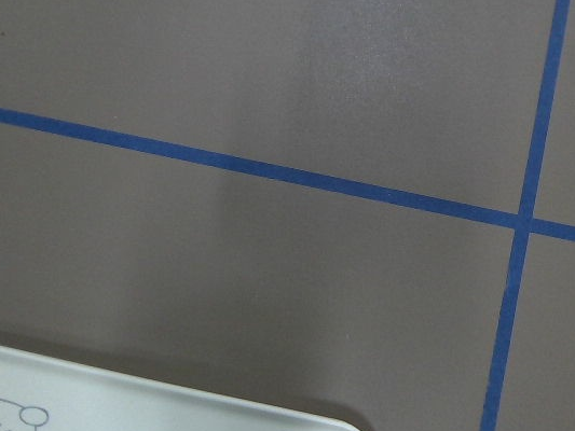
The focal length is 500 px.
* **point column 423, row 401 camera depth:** 32.3 centimeters
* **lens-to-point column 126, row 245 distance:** 34.3 centimeters
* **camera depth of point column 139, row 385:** 33.1 centimeters
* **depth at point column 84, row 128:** 35.0 centimeters
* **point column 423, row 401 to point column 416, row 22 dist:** 25.9 centimeters
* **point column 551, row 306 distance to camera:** 32.3 centimeters
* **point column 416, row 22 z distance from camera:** 34.5 centimeters
